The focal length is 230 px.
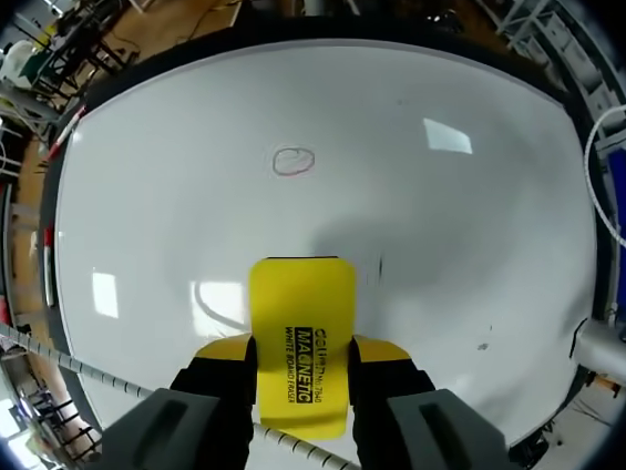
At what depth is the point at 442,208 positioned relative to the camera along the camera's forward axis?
6.91 inches

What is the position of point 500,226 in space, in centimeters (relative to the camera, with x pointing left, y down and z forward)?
(-18.1, -0.8, 17.2)

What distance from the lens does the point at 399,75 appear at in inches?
7.24

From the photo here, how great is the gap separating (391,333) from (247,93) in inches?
9.86

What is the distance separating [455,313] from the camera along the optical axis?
0.170 meters

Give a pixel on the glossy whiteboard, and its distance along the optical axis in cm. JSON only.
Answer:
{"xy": [441, 221], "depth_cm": 17.5}

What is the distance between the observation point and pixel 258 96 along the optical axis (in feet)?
0.617

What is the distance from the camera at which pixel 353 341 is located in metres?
0.092

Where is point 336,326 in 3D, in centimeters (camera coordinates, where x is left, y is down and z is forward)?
(-1.0, 3.8, 9.2)

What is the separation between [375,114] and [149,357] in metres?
0.329

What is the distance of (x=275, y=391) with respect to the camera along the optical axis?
0.290 ft

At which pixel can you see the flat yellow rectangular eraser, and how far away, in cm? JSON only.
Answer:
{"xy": [303, 333], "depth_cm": 9.1}

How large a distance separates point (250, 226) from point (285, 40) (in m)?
0.212

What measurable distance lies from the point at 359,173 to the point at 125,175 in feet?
0.801

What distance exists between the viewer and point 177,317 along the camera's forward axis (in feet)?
0.587

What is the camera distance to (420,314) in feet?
0.562
